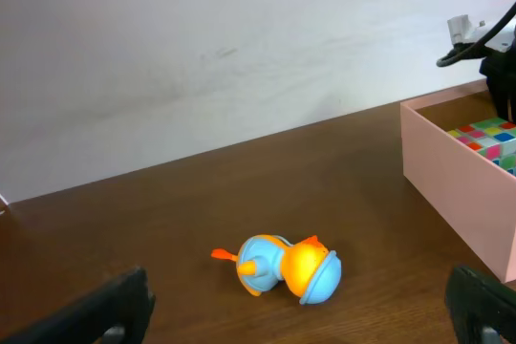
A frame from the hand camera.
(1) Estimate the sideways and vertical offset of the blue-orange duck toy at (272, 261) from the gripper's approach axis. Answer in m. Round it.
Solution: 0.03 to the left; 0.12 down
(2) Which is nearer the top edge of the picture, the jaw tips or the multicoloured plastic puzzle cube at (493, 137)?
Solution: the multicoloured plastic puzzle cube at (493, 137)
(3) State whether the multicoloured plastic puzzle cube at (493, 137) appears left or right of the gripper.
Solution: right
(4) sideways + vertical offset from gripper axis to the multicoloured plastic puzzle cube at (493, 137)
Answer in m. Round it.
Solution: 0.21 to the right; 0.04 down
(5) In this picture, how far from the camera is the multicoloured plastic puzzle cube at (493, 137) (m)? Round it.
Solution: 0.34
